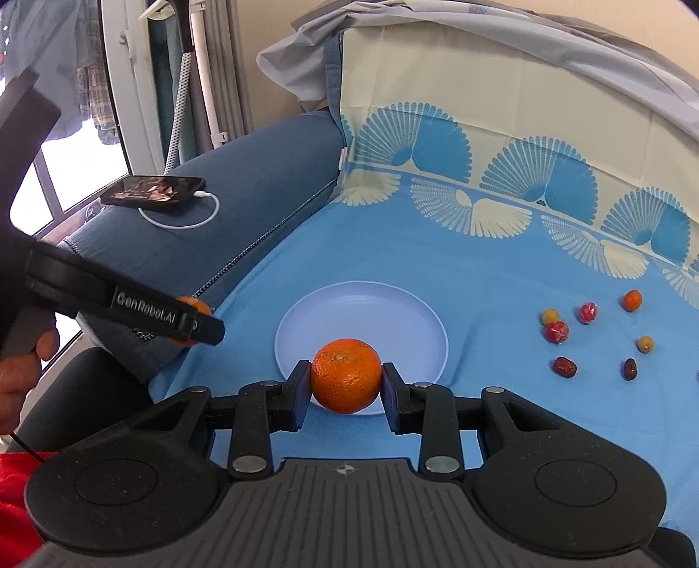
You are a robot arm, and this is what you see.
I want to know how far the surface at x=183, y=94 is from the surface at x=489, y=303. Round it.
32 in
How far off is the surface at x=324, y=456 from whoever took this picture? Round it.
11 in
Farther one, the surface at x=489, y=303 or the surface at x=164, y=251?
The surface at x=489, y=303
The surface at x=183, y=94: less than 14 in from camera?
No
